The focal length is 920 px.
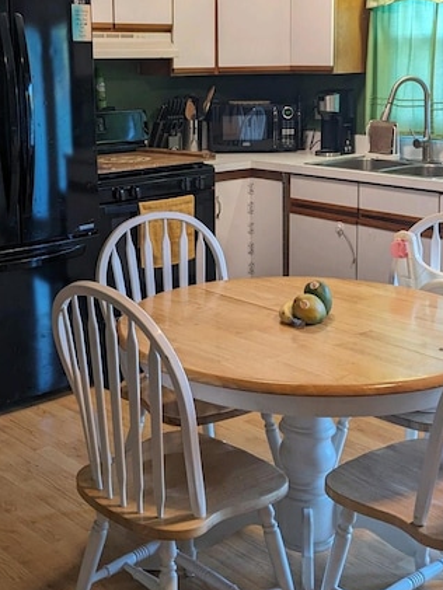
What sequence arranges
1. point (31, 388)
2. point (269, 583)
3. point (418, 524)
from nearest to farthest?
point (418, 524), point (269, 583), point (31, 388)

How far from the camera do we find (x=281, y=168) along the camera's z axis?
4629mm

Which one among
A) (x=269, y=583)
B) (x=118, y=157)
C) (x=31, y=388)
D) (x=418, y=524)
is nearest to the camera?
(x=418, y=524)

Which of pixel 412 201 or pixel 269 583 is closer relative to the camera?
pixel 269 583

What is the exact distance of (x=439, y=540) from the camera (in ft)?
6.60

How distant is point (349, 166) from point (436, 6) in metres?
0.90

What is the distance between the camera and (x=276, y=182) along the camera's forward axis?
4.70 meters

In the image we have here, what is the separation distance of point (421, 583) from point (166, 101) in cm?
339

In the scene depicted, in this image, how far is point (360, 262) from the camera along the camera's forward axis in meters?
4.36

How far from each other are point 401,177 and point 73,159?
1.46m

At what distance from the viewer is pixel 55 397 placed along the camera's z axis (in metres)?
4.05

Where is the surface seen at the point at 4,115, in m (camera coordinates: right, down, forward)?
(-0.85, -0.70, 3.54)

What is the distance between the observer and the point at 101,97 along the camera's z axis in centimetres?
481

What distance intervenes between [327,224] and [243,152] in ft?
2.70

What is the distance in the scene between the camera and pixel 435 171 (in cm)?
446

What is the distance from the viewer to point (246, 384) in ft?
6.88

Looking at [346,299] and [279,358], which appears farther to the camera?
[346,299]

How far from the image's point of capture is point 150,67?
4.89 m

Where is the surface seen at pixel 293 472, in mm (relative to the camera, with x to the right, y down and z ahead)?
(200, 489, 2644)

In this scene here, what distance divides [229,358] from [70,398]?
76.8 inches

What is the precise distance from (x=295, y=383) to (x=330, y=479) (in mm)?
310

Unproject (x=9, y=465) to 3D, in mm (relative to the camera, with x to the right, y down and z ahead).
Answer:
(-762, 606, 3379)
